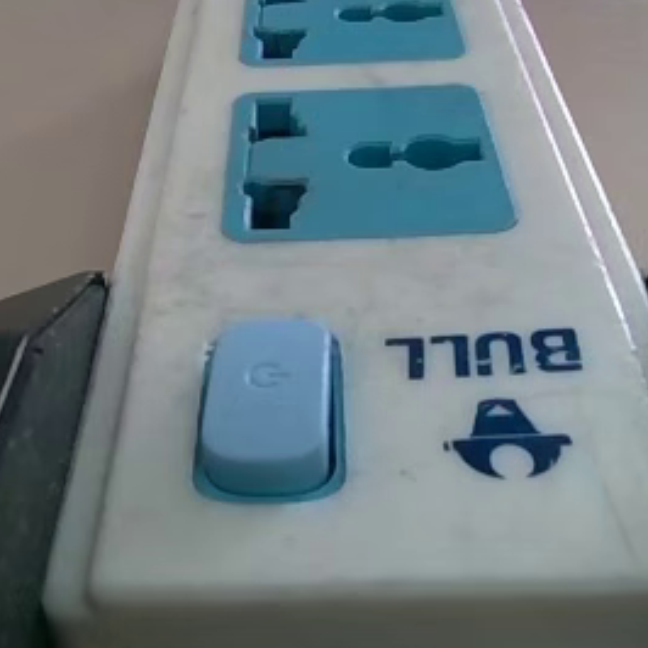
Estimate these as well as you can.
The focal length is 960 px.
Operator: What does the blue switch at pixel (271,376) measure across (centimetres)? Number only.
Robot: 1.2
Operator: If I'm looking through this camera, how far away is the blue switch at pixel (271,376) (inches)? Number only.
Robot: 3.2
